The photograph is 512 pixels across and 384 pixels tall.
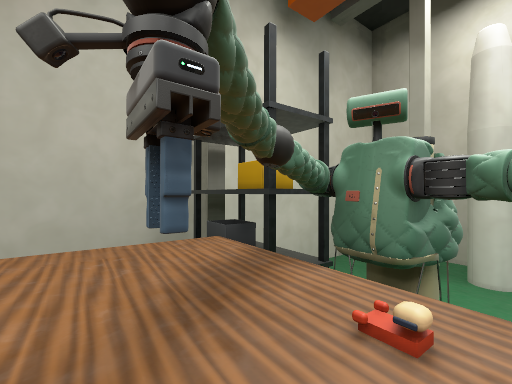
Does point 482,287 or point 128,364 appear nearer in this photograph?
point 128,364

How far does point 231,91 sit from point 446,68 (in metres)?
5.03

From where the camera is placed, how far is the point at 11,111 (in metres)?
1.94

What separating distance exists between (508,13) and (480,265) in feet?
11.08

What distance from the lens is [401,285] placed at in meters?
1.02

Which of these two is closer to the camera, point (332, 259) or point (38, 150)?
point (38, 150)

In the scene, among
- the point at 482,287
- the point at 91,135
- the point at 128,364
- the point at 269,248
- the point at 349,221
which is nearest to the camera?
the point at 128,364

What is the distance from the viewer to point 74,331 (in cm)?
37.0

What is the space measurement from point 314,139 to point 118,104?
2.72 m

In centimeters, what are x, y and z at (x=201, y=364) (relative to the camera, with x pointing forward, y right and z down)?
(29.9, -6.4, 20.4)

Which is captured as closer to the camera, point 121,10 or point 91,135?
point 91,135

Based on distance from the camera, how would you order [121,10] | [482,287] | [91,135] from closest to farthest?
[91,135], [121,10], [482,287]

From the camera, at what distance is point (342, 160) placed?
1.05m

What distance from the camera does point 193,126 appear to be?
206mm

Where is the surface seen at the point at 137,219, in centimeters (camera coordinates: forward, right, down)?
(245.8, -115.1, 26.7)

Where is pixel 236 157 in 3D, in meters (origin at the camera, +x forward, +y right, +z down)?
(3.121, -0.241, -0.426)

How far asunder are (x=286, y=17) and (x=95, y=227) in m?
3.64

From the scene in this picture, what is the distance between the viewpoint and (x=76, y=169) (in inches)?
85.63

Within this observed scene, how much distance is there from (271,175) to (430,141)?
69.4 cm

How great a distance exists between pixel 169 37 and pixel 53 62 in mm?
91

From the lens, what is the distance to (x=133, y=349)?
0.33 m

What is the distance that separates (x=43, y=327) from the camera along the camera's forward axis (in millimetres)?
380

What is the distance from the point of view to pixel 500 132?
2.76 m
